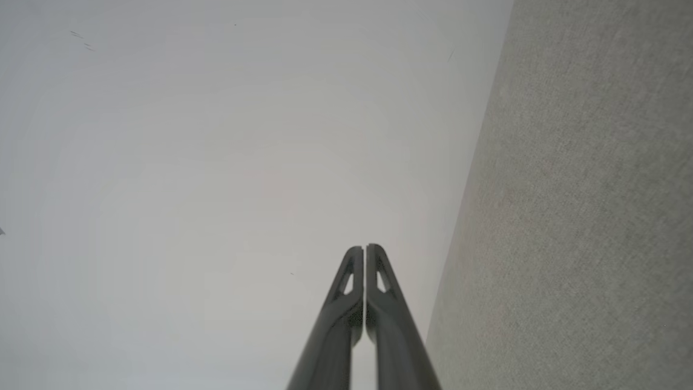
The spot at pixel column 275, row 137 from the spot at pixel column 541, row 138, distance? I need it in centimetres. 41.3 centimetres
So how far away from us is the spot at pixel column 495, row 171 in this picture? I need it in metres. 0.297 metres
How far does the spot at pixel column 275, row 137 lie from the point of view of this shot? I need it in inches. 20.7 inches
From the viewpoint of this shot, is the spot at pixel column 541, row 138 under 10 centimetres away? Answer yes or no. No
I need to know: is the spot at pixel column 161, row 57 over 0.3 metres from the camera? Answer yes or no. Yes
